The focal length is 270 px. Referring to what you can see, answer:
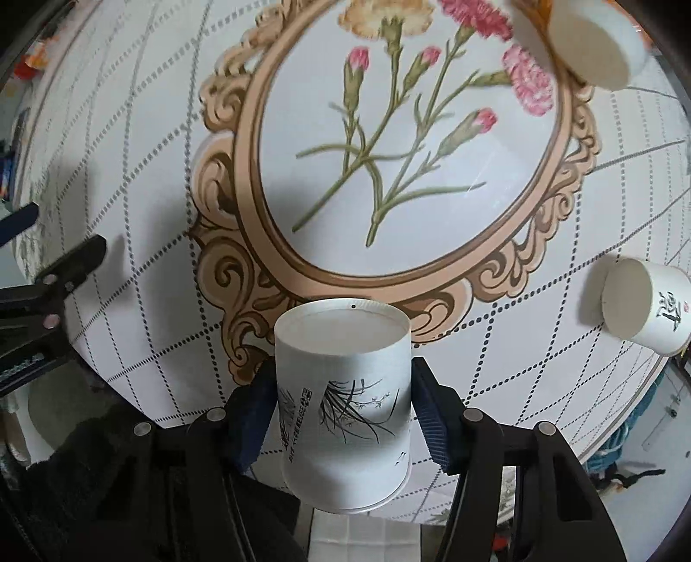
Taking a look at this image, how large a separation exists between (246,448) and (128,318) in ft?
0.56

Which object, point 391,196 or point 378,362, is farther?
point 391,196

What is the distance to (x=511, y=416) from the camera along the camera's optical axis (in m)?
0.17

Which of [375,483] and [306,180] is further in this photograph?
[306,180]

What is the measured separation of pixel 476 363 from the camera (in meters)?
0.16

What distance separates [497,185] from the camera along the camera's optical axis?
0.386 ft

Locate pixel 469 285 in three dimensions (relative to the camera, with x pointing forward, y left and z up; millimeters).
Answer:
(139, -71, 4)

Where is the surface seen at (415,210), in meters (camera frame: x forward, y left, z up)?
(0.126, -0.036, 0.042)

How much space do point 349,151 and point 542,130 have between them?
120 mm

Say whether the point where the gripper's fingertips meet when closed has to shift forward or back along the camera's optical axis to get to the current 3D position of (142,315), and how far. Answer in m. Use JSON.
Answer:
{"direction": "forward", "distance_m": 0.028}

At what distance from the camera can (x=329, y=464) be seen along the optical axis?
3.41 inches

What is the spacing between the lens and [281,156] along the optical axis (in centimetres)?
11.9

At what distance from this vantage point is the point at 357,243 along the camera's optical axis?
13.4 centimetres

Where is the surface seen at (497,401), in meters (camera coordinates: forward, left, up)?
(0.169, -0.120, -0.084)

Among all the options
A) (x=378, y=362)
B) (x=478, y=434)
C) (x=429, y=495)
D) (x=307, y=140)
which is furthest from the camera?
(x=429, y=495)

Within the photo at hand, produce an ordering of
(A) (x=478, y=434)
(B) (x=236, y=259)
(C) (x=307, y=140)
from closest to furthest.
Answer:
(A) (x=478, y=434) < (C) (x=307, y=140) < (B) (x=236, y=259)

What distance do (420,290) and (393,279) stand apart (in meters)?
0.02

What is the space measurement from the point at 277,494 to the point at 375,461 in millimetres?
222

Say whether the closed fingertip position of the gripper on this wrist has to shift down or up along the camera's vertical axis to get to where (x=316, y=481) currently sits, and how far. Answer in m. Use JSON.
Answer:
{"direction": "down", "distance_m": 0.041}

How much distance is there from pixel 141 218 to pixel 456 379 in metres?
0.24

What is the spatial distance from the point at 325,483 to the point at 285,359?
56 mm

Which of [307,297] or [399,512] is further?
[399,512]

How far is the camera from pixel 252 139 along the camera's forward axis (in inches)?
4.57

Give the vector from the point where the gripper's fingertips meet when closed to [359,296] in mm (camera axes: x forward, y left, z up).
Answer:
(14, -8, 35)

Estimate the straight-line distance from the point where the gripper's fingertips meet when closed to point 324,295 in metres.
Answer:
0.04

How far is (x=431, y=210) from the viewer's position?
12.6cm

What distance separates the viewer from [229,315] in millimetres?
152
